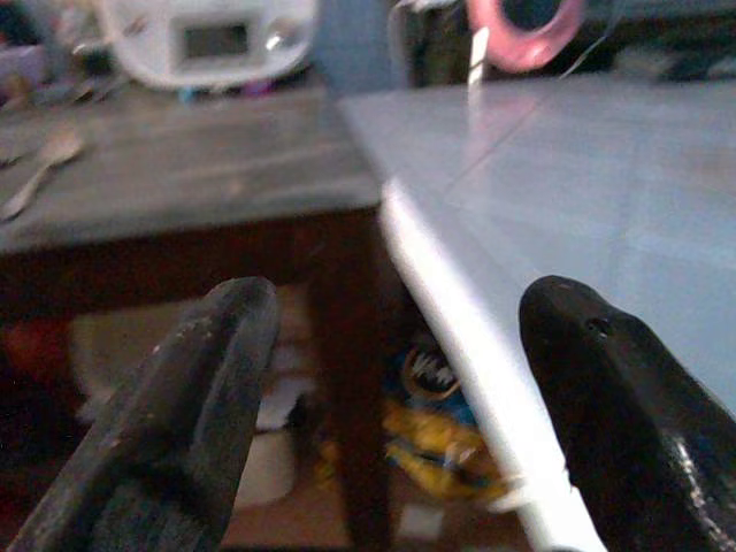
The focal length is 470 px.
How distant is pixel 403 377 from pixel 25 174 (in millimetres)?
692

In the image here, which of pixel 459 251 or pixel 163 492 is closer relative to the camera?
pixel 163 492

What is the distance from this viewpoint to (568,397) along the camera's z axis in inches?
3.20

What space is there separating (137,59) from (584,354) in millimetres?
745

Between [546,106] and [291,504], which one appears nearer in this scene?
[546,106]

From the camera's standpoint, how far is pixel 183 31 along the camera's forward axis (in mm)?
639

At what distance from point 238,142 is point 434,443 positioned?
600 mm

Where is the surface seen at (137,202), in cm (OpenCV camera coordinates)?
(-17.2, -5.5, 33.7)

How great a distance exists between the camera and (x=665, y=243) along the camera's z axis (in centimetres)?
24.1

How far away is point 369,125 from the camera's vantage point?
50.8cm

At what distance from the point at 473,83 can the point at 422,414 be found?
0.562 meters

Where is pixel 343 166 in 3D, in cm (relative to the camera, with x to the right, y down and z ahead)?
(-2.3, -9.2, 38.2)

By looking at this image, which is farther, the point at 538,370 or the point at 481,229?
the point at 481,229

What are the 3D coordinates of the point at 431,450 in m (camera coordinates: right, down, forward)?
(0.105, 0.302, 0.807)

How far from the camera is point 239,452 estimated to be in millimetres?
77

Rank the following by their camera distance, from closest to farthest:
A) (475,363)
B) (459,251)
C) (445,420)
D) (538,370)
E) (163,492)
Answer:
(163,492)
(538,370)
(475,363)
(459,251)
(445,420)

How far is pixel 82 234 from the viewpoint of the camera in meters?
0.332

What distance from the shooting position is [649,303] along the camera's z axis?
198 millimetres

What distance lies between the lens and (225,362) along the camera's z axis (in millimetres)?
70

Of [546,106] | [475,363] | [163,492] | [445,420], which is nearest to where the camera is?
[163,492]

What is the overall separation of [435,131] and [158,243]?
11.07 inches

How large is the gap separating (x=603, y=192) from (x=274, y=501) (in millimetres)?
833

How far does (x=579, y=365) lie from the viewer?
0.253ft
